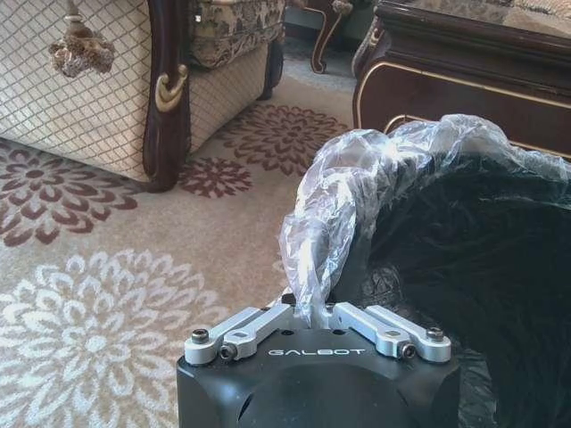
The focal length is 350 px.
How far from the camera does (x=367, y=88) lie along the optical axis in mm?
751

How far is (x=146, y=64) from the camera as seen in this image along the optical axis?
2.389 ft

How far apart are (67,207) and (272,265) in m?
0.51

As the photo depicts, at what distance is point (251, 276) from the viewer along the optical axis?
751 mm

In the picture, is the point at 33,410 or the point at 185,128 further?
the point at 185,128

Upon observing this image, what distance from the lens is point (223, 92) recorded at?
109.5 cm

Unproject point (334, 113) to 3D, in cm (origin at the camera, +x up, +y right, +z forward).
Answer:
(46.9, 21.0, 157.0)

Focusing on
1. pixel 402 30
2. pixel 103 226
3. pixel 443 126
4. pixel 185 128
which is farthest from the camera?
pixel 185 128

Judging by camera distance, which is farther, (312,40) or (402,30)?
(312,40)

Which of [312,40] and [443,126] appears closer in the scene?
[443,126]

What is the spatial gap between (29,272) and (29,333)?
0.478 feet

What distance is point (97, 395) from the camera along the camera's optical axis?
20.57 inches

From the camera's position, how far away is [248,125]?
4.397 feet

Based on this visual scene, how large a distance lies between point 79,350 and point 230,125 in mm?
941

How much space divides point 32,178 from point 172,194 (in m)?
0.35

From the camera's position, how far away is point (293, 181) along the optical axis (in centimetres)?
107.3

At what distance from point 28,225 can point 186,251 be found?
0.35 m

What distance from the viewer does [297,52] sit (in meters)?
2.34

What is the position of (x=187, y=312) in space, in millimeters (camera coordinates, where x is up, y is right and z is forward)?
(-176, -186, 660)

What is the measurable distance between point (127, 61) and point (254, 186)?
1.465 ft

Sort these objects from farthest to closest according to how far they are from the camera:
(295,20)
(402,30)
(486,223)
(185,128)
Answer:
(295,20) > (185,128) > (402,30) > (486,223)

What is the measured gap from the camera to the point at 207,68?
3.015 ft

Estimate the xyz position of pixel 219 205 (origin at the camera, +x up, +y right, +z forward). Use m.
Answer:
(0.035, -0.179, 0.929)
